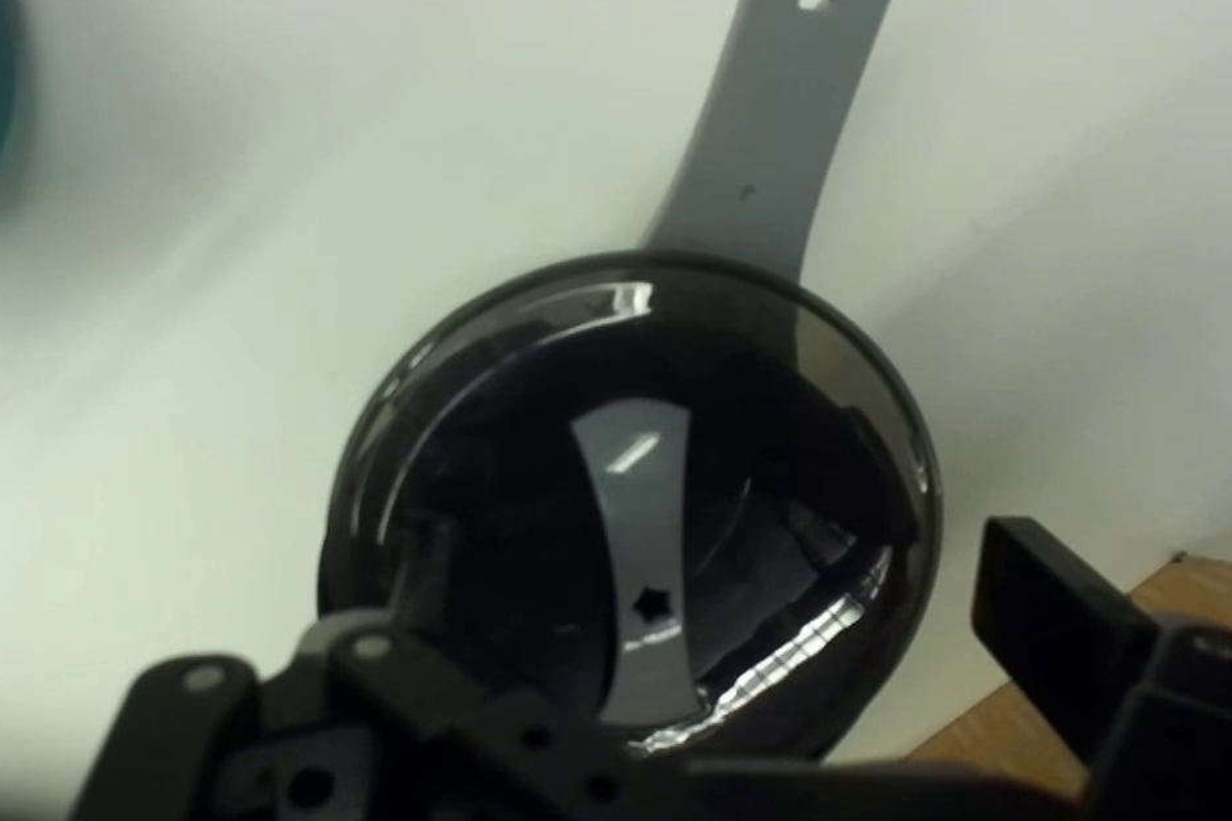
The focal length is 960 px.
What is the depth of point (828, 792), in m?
0.093
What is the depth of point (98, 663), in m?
0.273
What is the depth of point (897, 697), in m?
0.288
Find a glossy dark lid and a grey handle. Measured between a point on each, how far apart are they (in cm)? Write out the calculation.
Glossy dark lid: at (633, 510), depth ≈ 17.1 cm
Grey handle: at (738, 209), depth ≈ 17.2 cm
Offset across the image ≈ 5.7 cm
Depth offset = 17.2 - 17.1 = 0.1 cm
Distance = √(offset across the image² + depth offset²) = √(5.7² + 0.1²) = 5.7 cm
